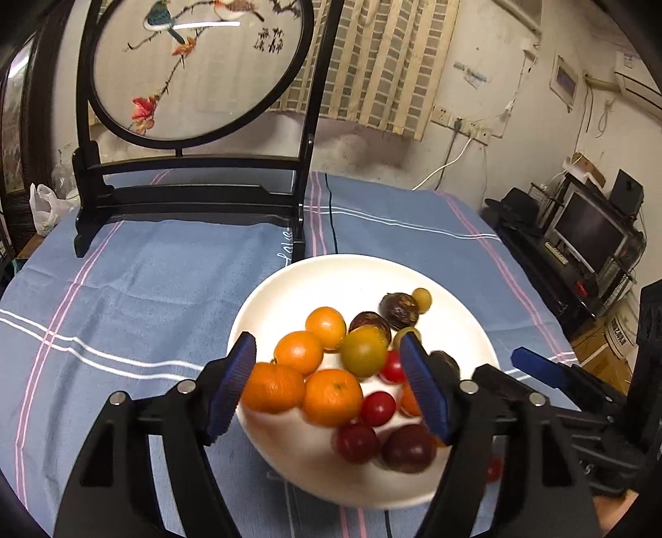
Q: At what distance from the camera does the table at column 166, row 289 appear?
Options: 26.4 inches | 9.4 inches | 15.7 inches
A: 9.4 inches
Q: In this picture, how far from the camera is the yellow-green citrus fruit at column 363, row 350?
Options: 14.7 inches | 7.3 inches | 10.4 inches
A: 7.3 inches
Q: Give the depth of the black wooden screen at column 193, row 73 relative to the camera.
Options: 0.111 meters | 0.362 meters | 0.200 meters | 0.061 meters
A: 0.200 meters
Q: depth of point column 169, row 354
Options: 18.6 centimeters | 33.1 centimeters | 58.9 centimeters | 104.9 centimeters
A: 18.6 centimeters
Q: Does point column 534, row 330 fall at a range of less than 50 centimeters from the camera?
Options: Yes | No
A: Yes
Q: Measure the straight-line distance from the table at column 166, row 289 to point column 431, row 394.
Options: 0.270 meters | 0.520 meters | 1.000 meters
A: 0.270 meters
